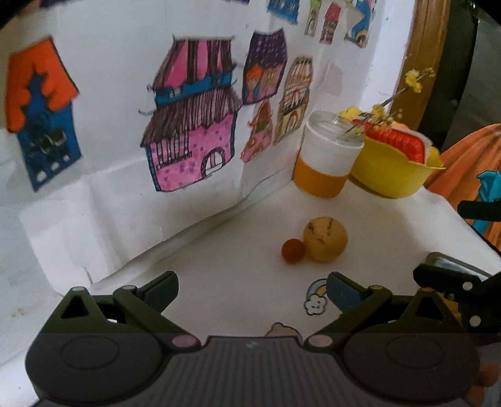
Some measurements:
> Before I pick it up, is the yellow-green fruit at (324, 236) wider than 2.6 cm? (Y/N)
Y
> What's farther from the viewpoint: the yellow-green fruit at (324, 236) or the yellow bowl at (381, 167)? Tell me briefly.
The yellow bowl is further.
